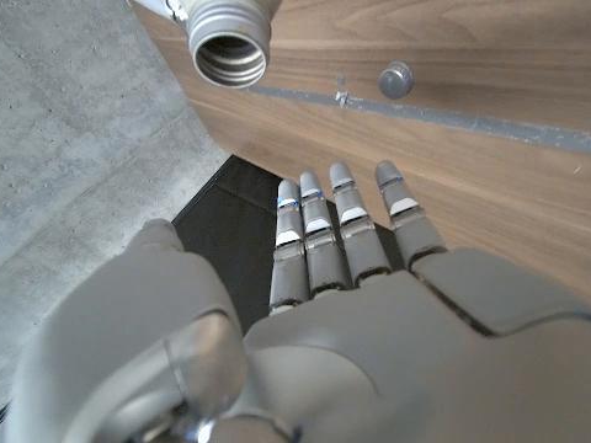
Which is at a greater distance from the camera, the point at (70, 231) or the point at (536, 113)?
a. the point at (536, 113) b. the point at (70, 231)
b. the point at (70, 231)
Which is at a greater distance from the camera, the point at (429, 143) or the point at (40, 123)?
a. the point at (429, 143) b. the point at (40, 123)
b. the point at (40, 123)
Which is at a greater distance from the camera, the point at (432, 128) or the point at (19, 74)?
a. the point at (19, 74) b. the point at (432, 128)
a. the point at (19, 74)
